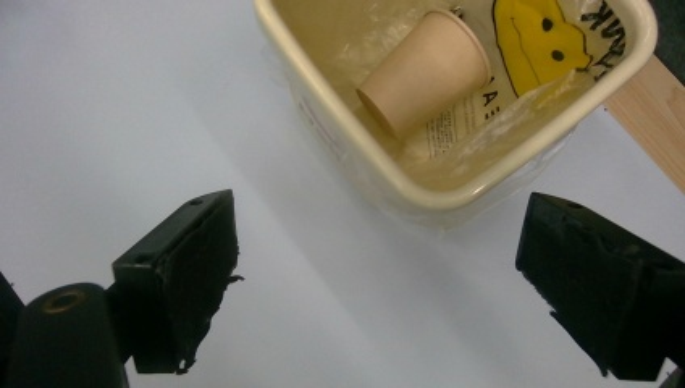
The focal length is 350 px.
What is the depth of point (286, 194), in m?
0.301
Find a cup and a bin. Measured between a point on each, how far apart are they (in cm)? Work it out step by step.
Cup: at (424, 73), depth: about 24.9 cm
Bin: at (451, 198), depth: about 15.8 cm
Gap in the image plane: about 8.8 cm
Depth gap = 24.9 - 15.8 = 9.1 cm
Total distance = sqrt(gap in the image plane^2 + depth gap^2) = sqrt(8.8^2 + 9.1^2) = 12.7 cm
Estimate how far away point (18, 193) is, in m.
0.289
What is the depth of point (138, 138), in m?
0.300
